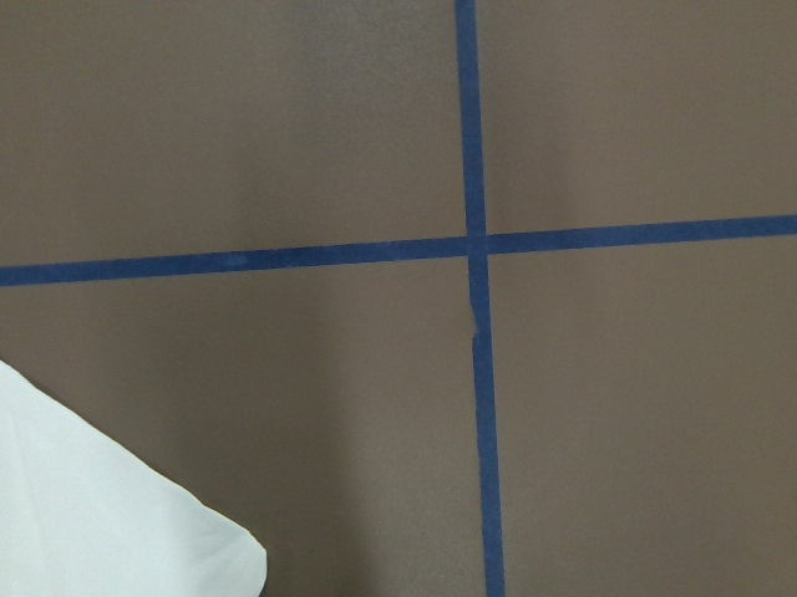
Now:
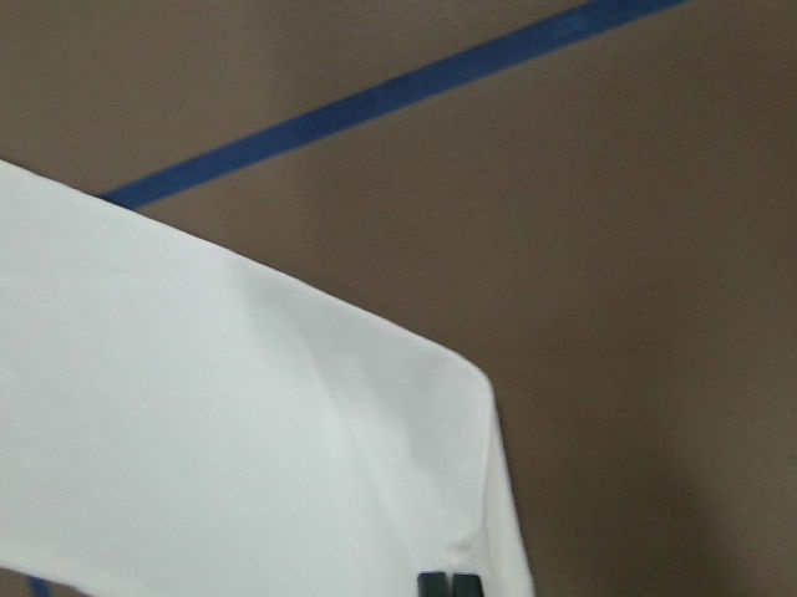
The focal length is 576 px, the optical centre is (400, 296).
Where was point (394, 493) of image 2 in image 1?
[55, 537]
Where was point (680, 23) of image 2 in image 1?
[298, 275]
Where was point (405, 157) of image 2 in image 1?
[115, 308]
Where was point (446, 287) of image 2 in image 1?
[124, 401]
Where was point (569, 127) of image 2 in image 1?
[223, 318]
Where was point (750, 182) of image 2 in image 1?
[320, 378]
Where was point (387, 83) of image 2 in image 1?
[114, 258]
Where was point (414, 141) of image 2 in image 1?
[123, 300]
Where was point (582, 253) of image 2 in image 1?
[216, 398]
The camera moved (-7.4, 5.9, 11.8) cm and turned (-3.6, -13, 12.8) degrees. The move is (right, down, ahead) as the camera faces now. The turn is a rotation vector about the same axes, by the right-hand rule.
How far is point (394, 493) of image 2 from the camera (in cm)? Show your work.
Same point in image 1: (55, 537)
Lens distortion: small
Corrected for the turn = (55, 537) rotated by (3.6, 13, -12.8) degrees = (268, 525)
Parallax in x = 268 - 394 = -126 px
Pixels from centre = 268 - 400 = -132 px
Depth = (focal length × move right - pixels from centre × move ahead) / parallax = (576 × (-7.4) - (-132) × 11.8) / (-126) = (-4262.4 - (-1557.6)) / (-126) = -2704.8 / (-126) = 21.5 cm
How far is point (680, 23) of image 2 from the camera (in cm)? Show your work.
Same point in image 1: (298, 275)
Lens distortion: small
Corrected for the turn = (298, 275) rotated by (3.6, 13, -12.8) degrees = (423, 248)
Parallax in x = 423 - 680 = -257 px
Pixels from centre = 423 - 400 = 23 px
Depth = (focal length × move right - pixels from centre × move ahead) / parallax = (576 × (-7.4) - 23 × 11.8) / (-257) = (-4262.4 - 271.4) / (-257) = -4533.8 / (-257) = 17.6 cm
